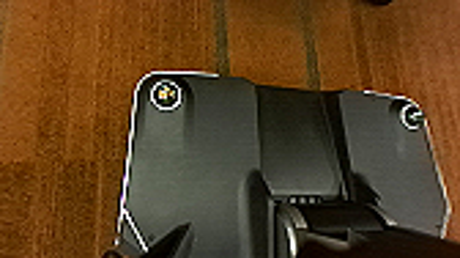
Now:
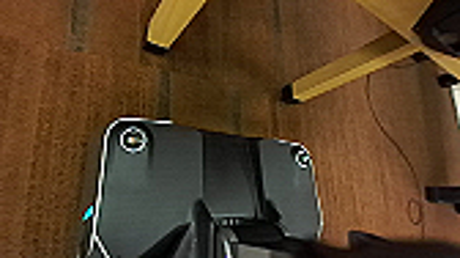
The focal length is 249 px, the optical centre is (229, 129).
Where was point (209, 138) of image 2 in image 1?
[265, 92]
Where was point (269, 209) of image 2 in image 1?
[358, 187]
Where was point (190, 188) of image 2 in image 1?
[241, 155]
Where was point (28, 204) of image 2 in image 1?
[88, 175]
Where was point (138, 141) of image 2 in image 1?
[172, 97]
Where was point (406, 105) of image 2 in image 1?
out of view
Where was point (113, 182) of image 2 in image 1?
[144, 145]
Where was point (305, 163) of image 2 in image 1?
[415, 123]
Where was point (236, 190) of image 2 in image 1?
[308, 160]
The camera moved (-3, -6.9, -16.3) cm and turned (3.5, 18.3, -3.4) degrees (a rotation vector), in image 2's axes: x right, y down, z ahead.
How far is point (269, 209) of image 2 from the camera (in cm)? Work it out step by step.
Match in image 1: (358, 187)
Lens distortion: small
Corrected for the turn = (358, 187) rotated by (-3.5, -18.3, 3.4) degrees = (266, 201)
Shift in y = 201 - 209 = -8 px, too small to triangulate
Depth ≈ 68.9 cm
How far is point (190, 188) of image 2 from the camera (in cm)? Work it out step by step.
Match in image 1: (241, 155)
Lens distortion: small
Corrected for the turn = (241, 155) rotated by (-3.5, -18.3, 3.4) degrees = (157, 170)
Shift in x = 157 - 190 = -33 px
Pixels from centre = 157 - 229 = -72 px
Depth = (focal length * move right - pixels from centre * move ahead) / shift = (249 * (-3) - (-72) * (-16.3)) / (-33) = (-747 - 1173.6) / (-33) = -1920.6 / (-33) = 58.2 cm
